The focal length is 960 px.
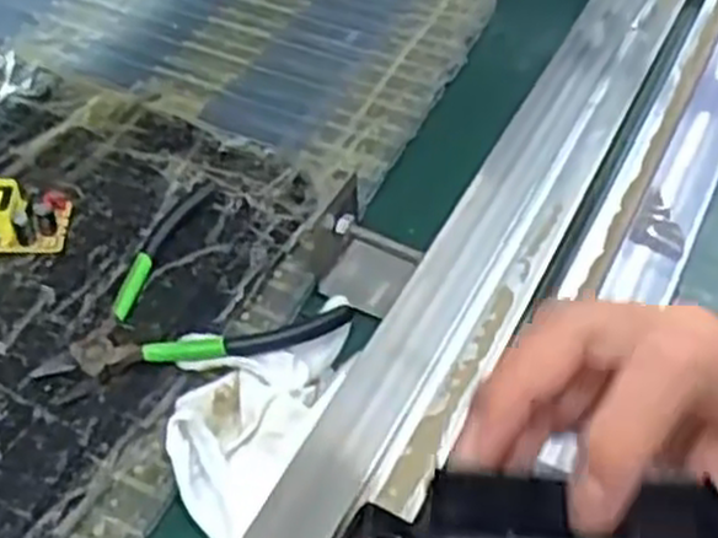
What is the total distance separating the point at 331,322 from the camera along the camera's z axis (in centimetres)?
47.6

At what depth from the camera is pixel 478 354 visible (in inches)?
16.95

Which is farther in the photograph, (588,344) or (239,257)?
(239,257)

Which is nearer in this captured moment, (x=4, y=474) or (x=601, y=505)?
(x=601, y=505)

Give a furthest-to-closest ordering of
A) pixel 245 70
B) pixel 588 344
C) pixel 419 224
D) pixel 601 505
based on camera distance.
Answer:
1. pixel 245 70
2. pixel 419 224
3. pixel 588 344
4. pixel 601 505

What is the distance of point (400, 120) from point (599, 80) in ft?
0.404

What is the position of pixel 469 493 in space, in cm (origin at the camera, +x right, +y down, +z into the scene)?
(2.8, 5.7, 24.3)

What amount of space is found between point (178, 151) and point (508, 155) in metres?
0.196

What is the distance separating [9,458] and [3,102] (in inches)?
10.02

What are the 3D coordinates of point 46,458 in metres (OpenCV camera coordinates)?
(-0.141, 0.085, 0.427)

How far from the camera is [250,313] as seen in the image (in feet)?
1.622

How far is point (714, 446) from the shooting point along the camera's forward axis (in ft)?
0.870

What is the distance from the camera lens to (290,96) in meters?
0.616

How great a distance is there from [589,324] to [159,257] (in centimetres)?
30.1

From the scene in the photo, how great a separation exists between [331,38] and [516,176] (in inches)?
8.74

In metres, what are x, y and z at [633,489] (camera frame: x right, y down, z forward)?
(0.066, 0.053, 0.231)

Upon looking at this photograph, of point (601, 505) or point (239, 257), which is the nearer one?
point (601, 505)

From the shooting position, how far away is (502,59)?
26.46 inches

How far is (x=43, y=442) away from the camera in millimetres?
433

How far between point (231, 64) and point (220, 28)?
3.9 cm

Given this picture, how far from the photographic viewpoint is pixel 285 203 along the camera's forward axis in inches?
21.24

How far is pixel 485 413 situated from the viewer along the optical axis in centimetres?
25.1

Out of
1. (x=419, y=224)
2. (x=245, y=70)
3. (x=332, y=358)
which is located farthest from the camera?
(x=245, y=70)
